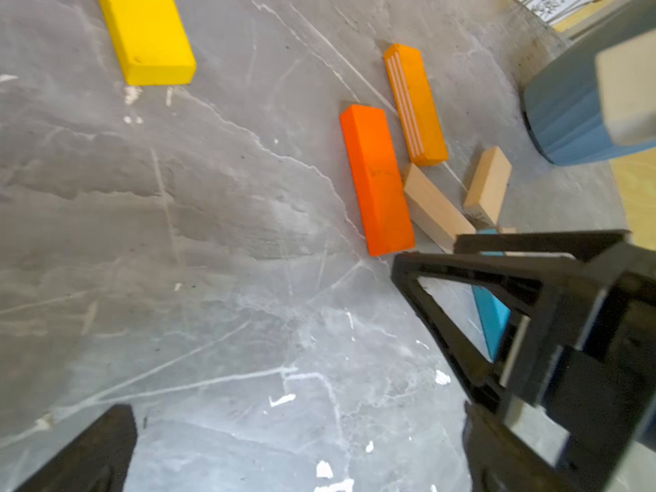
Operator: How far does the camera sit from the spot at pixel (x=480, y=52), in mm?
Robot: 376
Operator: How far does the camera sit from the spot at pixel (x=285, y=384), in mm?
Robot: 161
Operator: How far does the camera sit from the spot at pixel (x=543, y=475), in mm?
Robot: 74
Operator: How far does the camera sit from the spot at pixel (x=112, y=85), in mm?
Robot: 136
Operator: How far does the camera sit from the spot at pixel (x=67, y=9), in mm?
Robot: 131
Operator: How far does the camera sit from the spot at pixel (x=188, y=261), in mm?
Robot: 142
